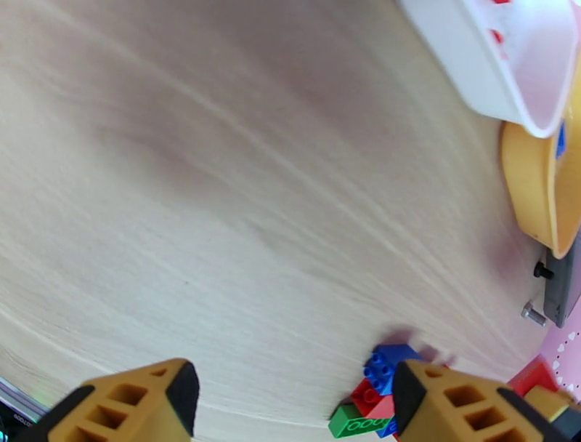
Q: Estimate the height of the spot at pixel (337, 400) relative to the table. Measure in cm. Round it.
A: Relative to the table, the height of the spot at pixel (337, 400) is 0 centimeters.
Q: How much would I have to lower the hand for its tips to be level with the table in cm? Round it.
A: To bring its tips level with the table, the hand must descend 9 centimeters.
